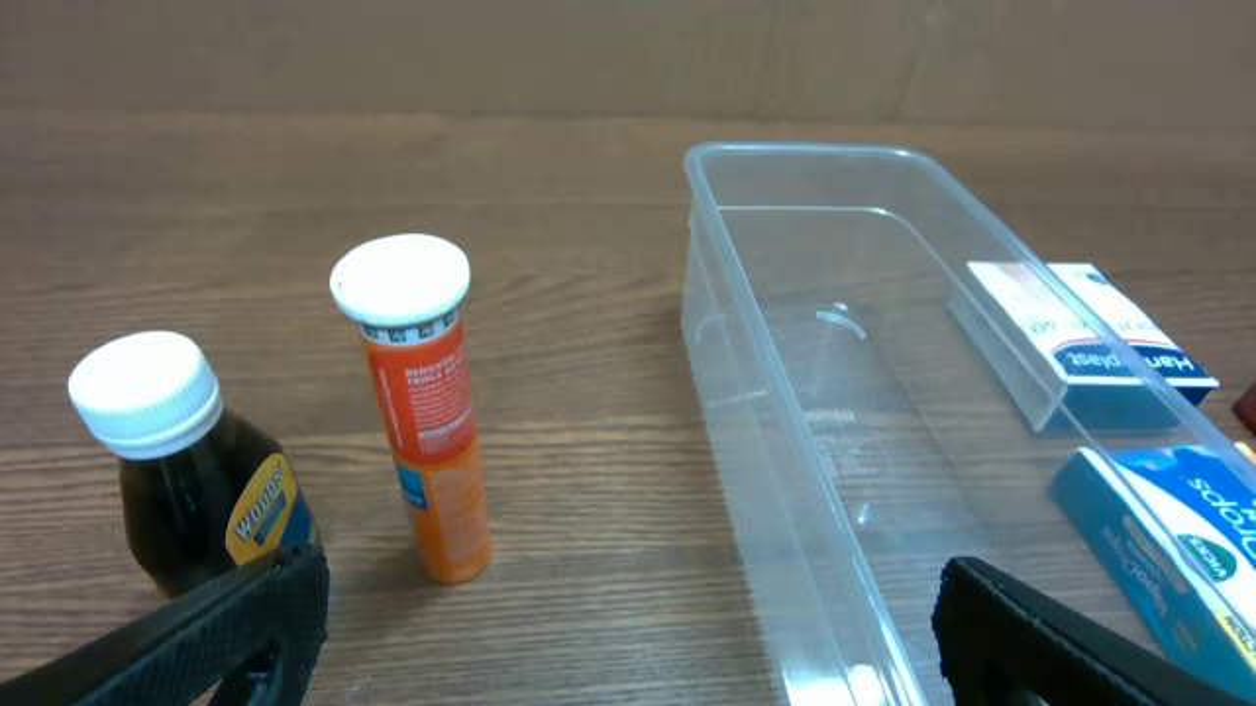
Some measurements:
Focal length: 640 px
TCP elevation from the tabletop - 0.14 meters
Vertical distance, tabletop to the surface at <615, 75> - 0.03 meters
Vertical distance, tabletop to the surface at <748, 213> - 0.07 meters
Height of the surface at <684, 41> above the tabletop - 0.06 meters
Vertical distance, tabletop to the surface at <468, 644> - 0.00 meters
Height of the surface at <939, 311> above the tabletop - 0.05 meters
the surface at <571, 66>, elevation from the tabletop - 0.04 meters
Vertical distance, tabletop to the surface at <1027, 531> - 0.00 meters
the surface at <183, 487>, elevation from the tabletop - 0.08 meters
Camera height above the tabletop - 0.23 meters
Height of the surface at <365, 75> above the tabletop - 0.03 meters
